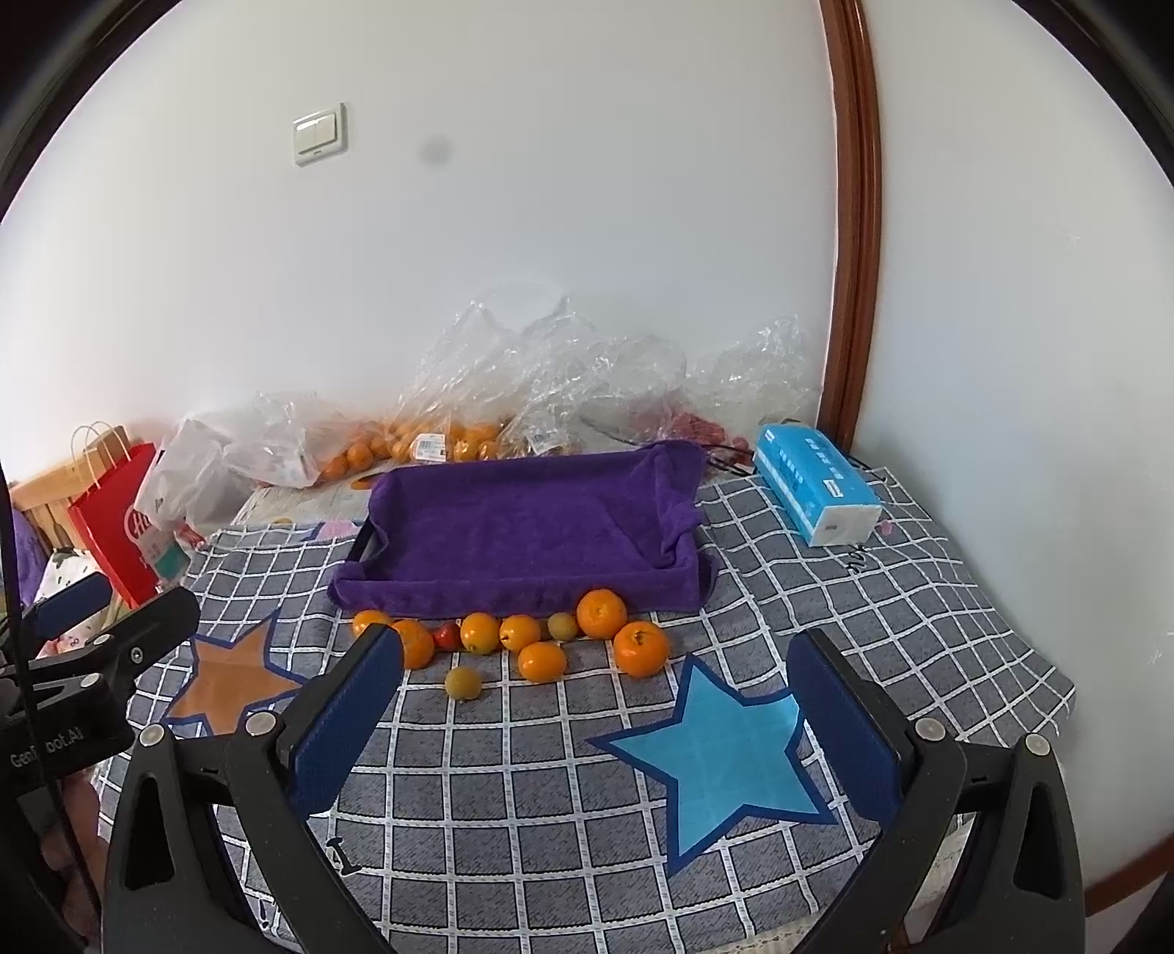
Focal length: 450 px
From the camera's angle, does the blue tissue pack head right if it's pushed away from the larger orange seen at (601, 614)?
Yes.
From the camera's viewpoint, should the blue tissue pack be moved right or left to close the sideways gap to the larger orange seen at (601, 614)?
Left.
